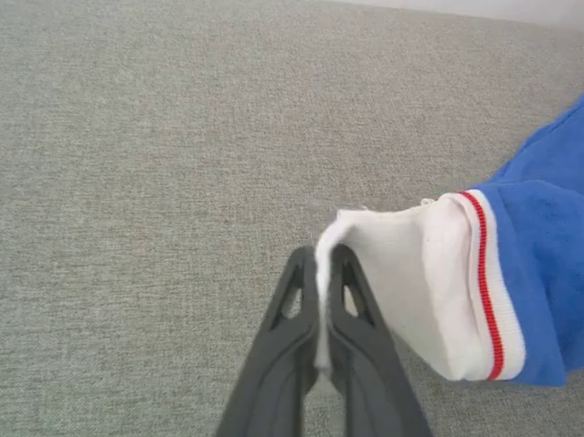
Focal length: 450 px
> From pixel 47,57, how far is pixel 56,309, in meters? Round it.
0.17 meters
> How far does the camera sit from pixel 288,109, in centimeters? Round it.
27 centimeters
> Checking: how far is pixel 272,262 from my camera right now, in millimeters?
205 millimeters
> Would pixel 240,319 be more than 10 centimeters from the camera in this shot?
yes
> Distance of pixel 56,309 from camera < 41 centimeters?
yes
